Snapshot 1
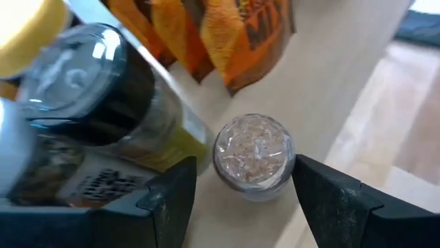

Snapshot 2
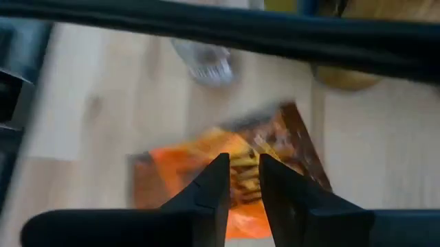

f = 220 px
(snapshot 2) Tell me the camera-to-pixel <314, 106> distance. Maybe 15.2 centimetres.
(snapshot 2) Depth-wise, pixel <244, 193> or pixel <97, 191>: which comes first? Pretty sure it's pixel <244, 193>.
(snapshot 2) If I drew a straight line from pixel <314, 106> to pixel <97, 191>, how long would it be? Roughly 17.2 centimetres in a straight line.
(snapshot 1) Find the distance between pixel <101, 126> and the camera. The camera is 7.6 centimetres from pixel <101, 126>.
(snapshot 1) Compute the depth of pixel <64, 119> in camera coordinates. Maybe 7.0 centimetres.
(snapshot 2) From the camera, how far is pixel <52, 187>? Roughly 17.6 centimetres from the viewpoint.
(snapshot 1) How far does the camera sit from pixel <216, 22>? Depth: 11.6 centimetres.
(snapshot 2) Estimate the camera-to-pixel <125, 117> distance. 17.8 centimetres, roughly.
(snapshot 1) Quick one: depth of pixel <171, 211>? It's 7.1 centimetres away.
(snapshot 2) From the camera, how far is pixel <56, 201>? That's 17.2 centimetres.
